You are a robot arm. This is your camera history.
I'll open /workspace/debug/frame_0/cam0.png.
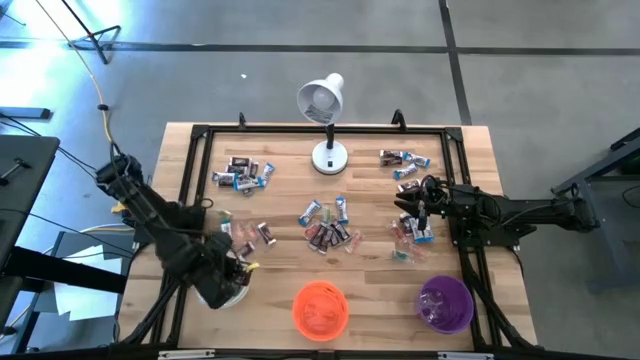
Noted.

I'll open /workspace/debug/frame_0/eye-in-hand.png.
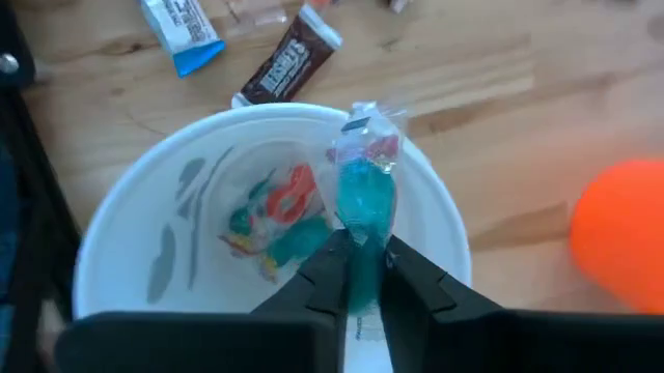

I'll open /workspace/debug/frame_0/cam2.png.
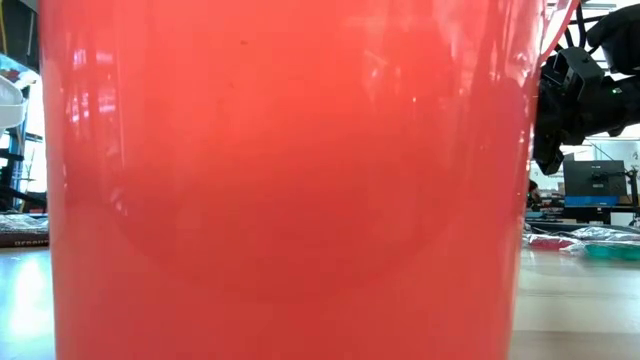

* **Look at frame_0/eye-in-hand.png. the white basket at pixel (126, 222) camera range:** 5 inches
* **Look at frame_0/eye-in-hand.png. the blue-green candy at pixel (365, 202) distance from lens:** 4 inches
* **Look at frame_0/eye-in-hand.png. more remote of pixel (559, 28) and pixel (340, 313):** pixel (559, 28)
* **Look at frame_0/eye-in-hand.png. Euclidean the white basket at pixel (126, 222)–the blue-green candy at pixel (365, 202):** 4 inches
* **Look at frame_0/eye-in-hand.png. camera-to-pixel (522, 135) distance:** 10 inches
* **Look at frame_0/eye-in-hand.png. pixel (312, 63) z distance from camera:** 9 inches
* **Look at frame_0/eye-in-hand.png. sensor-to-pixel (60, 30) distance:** 8 inches
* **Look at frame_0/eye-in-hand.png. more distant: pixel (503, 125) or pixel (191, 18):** pixel (503, 125)
